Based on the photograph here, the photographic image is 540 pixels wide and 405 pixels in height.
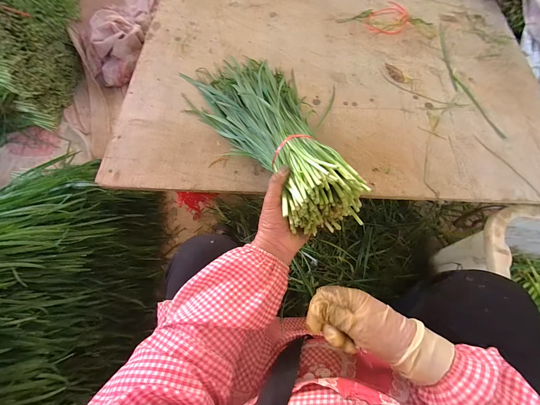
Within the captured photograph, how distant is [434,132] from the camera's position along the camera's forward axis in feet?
1.664

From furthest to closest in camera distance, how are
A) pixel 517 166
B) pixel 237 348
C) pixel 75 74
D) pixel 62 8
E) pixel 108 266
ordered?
1. pixel 75 74
2. pixel 62 8
3. pixel 108 266
4. pixel 517 166
5. pixel 237 348

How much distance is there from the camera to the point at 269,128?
39.1cm

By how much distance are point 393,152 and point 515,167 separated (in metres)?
0.224

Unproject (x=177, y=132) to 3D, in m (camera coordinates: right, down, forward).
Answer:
(-0.191, -0.144, 0.516)

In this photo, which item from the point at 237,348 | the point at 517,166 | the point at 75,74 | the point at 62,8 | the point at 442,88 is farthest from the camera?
the point at 75,74

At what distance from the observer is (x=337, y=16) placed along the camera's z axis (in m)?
0.660

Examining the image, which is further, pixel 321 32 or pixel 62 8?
pixel 62 8

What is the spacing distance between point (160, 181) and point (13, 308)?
321 mm

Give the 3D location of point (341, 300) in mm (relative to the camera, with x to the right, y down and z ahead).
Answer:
(84, 114, 292)

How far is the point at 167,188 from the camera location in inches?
18.48

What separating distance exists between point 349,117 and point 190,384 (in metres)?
0.516

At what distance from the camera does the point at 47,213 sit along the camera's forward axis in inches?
22.50

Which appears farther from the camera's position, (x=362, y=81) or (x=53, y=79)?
(x=53, y=79)

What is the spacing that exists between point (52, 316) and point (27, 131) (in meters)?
0.860

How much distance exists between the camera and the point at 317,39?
625 mm

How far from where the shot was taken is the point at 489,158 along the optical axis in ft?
1.571

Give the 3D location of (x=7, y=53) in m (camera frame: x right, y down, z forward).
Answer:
(-0.814, -0.464, 0.779)

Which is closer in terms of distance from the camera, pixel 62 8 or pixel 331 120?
pixel 331 120

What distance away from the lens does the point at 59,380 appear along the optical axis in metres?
0.440

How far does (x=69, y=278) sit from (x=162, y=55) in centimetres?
53.6

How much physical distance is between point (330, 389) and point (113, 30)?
1.314 meters

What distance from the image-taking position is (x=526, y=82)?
1.787ft
